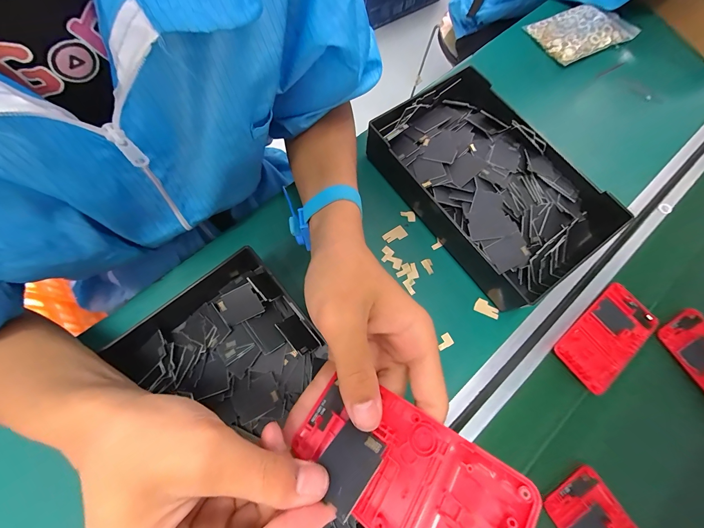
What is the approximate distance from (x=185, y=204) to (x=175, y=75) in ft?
0.34

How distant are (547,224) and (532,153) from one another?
84 mm

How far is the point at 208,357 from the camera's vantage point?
0.28 metres

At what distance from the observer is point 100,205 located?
217mm

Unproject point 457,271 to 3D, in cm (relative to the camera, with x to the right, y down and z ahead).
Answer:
(12.2, 0.9, 34.6)

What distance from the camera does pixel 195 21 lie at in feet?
0.51

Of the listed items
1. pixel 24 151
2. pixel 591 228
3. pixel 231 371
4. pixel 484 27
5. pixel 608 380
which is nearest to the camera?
pixel 24 151

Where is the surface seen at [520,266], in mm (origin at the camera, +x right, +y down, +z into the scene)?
(167, 3, 297)

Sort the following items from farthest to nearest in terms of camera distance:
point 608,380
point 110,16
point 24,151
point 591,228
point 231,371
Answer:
point 591,228
point 608,380
point 231,371
point 24,151
point 110,16

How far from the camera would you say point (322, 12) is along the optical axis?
8.04 inches

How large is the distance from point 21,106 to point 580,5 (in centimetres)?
71.1

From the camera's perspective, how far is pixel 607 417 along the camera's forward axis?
13.27 inches

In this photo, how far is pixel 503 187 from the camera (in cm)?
31.6

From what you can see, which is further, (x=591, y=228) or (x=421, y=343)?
(x=591, y=228)

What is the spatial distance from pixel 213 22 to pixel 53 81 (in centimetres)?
9.3

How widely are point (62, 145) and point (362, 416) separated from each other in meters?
0.24

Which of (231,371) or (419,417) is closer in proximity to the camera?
(419,417)

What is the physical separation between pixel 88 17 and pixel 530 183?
1.227 feet

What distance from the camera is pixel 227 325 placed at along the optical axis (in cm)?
28.4

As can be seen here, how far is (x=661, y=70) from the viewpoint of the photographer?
0.47m

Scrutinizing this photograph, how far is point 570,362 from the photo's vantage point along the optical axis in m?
0.31

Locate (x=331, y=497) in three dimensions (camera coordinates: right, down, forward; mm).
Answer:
(-10, 117, 150)

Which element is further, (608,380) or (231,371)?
(608,380)
